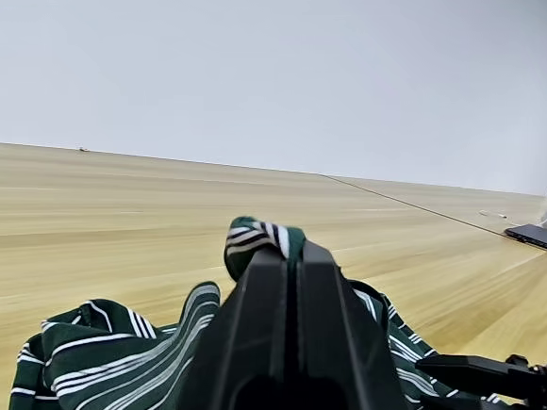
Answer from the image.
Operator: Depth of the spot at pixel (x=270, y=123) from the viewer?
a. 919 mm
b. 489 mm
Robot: a
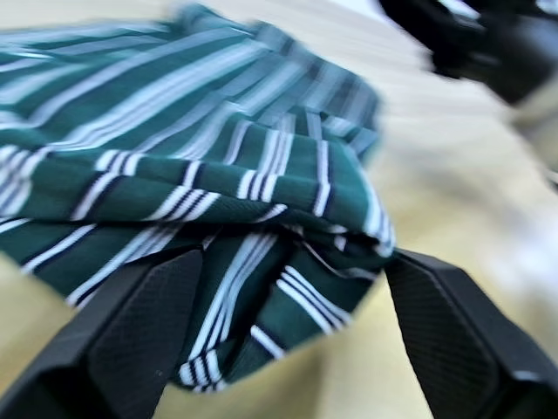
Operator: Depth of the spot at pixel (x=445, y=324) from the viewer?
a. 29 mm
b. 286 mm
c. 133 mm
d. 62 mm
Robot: d
